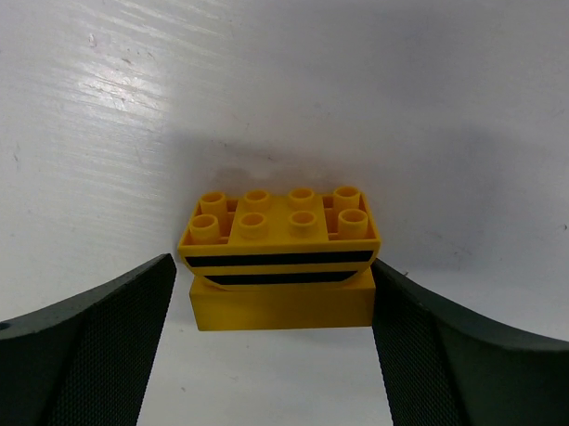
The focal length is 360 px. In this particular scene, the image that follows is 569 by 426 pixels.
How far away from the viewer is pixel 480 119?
118mm

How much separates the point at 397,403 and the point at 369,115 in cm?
9.0

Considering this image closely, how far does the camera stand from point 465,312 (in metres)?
0.091

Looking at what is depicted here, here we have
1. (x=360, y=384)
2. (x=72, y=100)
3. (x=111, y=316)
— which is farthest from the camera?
(x=360, y=384)

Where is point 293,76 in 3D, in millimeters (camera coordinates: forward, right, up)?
(112, 3, 42)

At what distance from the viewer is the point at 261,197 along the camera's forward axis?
130 mm

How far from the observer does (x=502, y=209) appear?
136mm

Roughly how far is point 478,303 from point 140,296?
143 millimetres

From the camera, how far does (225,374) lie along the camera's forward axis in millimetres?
195

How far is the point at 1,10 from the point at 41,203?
0.216ft

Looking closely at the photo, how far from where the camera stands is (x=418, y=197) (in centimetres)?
13.4

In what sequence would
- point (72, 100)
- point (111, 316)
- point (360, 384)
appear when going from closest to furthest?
point (111, 316)
point (72, 100)
point (360, 384)

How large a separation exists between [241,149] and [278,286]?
1.88 inches

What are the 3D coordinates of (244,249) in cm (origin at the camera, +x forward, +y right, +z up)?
(10.9, -1.2, -1.1)

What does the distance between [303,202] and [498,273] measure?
0.095m

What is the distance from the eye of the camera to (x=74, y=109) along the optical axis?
0.389 ft

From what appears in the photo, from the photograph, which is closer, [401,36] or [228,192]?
[401,36]

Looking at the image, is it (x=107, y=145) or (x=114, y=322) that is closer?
(x=114, y=322)

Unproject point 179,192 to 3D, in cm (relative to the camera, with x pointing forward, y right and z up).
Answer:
(13.4, -3.9, 0.8)

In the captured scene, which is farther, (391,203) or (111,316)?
(391,203)

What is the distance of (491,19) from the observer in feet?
0.338

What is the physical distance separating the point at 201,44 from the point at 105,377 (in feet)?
0.318

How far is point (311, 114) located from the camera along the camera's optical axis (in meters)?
0.118
